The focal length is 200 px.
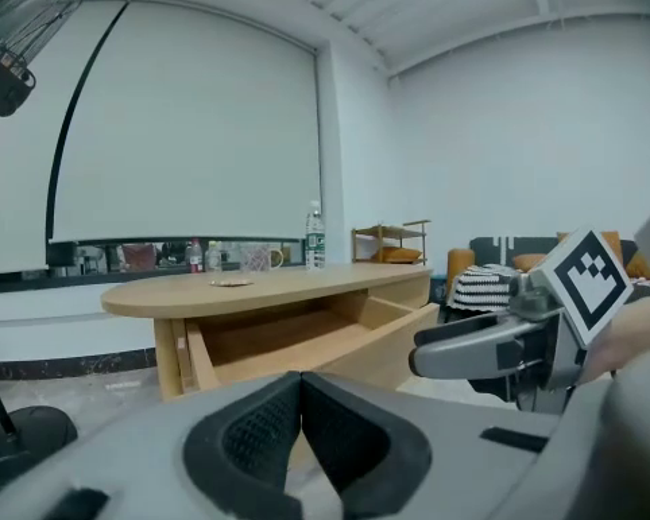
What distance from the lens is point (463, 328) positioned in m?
0.210

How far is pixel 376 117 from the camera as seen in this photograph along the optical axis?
1847mm

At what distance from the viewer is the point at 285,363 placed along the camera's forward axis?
0.886 ft

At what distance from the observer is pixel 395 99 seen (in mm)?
2130

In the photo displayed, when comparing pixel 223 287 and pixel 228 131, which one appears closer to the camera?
pixel 223 287

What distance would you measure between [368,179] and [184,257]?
1537 mm

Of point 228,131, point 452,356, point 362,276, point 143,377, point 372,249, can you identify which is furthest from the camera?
point 372,249

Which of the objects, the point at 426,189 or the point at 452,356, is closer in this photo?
the point at 452,356

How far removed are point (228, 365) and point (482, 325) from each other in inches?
12.85

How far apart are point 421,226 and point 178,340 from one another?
2134 mm

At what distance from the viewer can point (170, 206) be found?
0.900m

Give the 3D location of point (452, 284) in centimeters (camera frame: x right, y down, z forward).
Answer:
(86.3, 15.7, 128.1)

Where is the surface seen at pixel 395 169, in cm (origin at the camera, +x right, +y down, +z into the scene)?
(73.9, -94.0, 201.0)

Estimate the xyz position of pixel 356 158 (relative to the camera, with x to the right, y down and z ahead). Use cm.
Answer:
(26.9, -83.5, 160.2)

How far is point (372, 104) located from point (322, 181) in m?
1.092

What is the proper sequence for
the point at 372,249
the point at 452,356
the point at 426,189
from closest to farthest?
1. the point at 452,356
2. the point at 372,249
3. the point at 426,189

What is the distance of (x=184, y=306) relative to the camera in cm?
19.1

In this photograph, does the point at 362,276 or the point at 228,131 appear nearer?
the point at 362,276

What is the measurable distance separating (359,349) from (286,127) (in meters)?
1.658

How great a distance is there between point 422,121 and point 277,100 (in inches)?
62.87

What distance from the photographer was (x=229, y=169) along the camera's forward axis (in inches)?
44.15

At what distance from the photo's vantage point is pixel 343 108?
152.5cm

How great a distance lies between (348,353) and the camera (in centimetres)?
17.8
